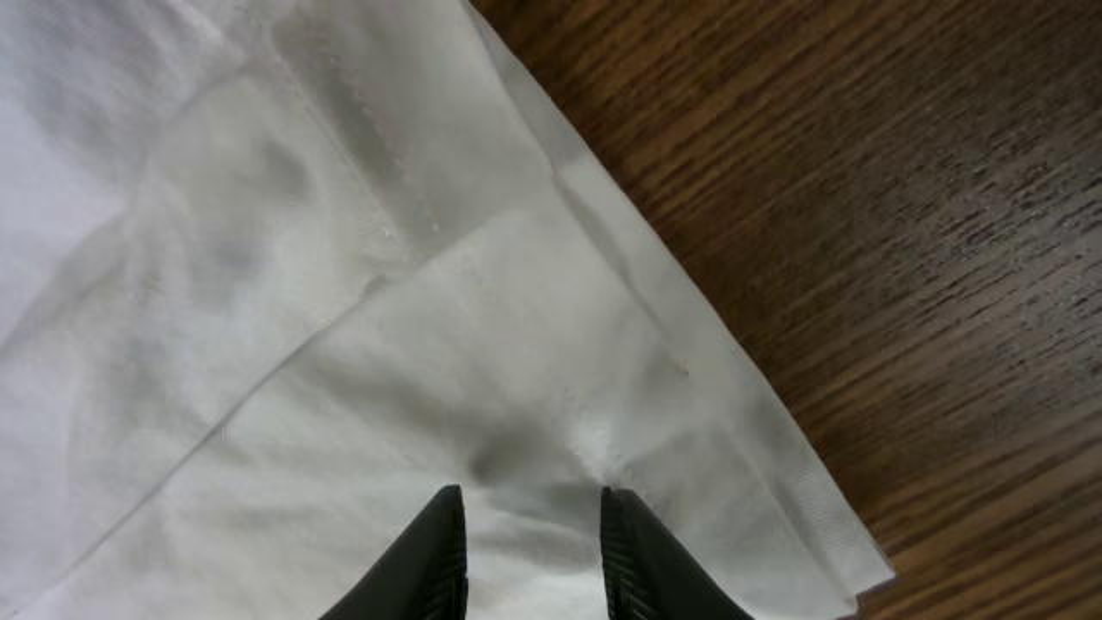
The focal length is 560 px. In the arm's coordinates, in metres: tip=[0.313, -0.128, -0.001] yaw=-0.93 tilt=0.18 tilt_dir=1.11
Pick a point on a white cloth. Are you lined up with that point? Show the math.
White cloth: at (353, 307)
Going straight down, the gripper lands at: (550, 474)
Offset right in the picture ≈ -0.035 m
Offset up in the picture ≈ 0.032 m
Picture right, in the arm's axes = (cos(yaw), sin(yaw)) = (cos(-0.93), sin(-0.93)) = (0.598, -0.802)
Picture up, in the arm's axes = (-sin(yaw), cos(yaw)) = (0.802, 0.598)
Move = offset right * picture right + offset up * picture up = -0.035 * (0.598, -0.802) + 0.032 * (0.802, 0.598) = (0.005, 0.047) m
Target = tip + move = (0.313, -0.128) + (0.005, 0.047) = (0.318, -0.081) m
Length of the move = sqrt(0.005^2 + 0.047^2) = 0.047 m
Lined up (within 0.02 m)? 0.047 >= 0.02, so no
